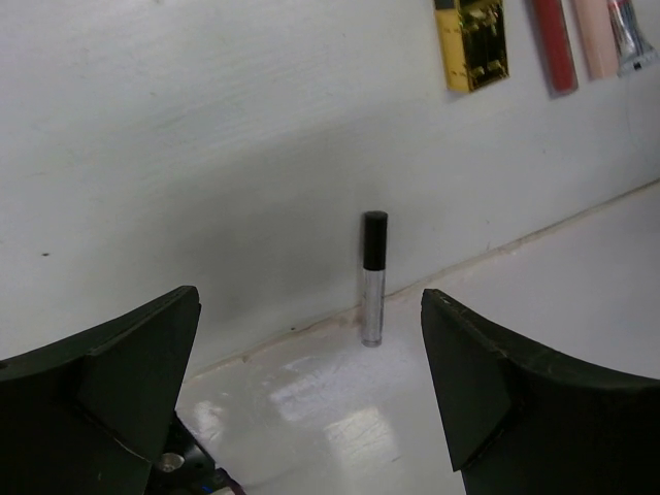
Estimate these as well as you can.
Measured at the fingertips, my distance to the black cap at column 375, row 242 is 98 millimetres.
